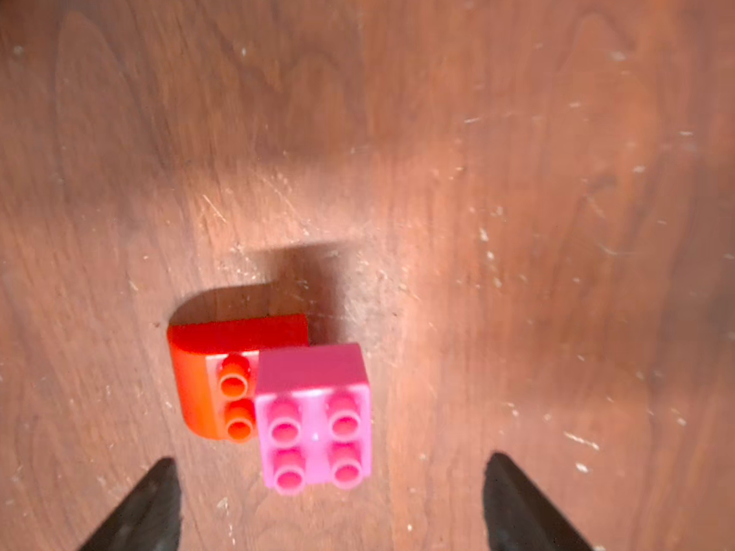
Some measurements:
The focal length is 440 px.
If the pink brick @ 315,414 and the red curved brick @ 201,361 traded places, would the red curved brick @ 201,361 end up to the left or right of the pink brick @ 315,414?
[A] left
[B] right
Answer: B
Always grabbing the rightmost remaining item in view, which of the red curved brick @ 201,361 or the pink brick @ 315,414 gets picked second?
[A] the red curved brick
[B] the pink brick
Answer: A
